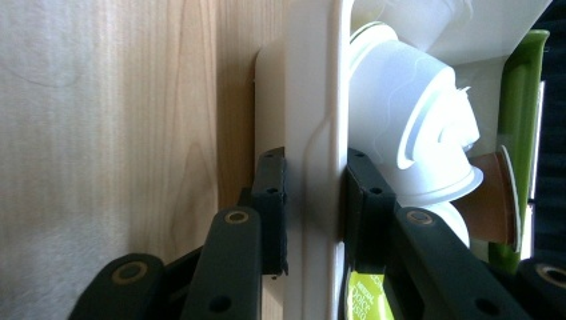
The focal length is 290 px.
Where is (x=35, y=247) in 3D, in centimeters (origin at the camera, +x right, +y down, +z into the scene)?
(-5.6, 2.0, 6.5)

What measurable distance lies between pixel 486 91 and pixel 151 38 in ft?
0.64

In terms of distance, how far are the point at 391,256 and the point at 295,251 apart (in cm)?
3.0

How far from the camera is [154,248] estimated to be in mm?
95

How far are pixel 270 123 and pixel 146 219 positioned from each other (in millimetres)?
57

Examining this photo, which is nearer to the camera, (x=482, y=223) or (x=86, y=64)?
(x=86, y=64)

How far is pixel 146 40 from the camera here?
8.7cm

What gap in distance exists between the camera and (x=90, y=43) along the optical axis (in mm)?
73

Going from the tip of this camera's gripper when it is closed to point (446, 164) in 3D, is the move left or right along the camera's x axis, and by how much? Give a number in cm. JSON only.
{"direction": "right", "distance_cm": 6.0}

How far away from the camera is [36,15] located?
0.06 metres

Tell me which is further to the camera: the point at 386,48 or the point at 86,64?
the point at 386,48

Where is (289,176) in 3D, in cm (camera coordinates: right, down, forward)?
(0.2, 0.5, 8.8)

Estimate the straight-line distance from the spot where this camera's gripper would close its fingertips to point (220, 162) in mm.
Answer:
37

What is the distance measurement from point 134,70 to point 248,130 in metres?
0.06

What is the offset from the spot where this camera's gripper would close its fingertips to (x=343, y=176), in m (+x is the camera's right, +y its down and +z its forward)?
(0.009, -0.002, -0.028)

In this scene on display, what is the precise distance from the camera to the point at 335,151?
0.268 ft

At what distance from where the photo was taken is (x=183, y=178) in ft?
0.34

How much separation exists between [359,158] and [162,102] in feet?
0.22

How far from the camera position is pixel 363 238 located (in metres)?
0.07

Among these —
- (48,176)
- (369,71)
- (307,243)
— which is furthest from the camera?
(369,71)

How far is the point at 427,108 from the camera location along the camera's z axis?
4.11 inches

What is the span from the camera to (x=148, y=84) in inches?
3.51

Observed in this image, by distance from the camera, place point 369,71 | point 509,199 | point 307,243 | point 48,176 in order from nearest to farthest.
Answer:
point 48,176 → point 307,243 → point 369,71 → point 509,199

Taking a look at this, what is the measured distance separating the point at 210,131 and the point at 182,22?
40 mm

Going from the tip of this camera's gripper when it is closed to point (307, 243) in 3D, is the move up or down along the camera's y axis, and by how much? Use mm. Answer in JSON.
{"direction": "down", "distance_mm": 19}

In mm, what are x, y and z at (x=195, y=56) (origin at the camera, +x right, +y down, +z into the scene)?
(-32, -38, 106)
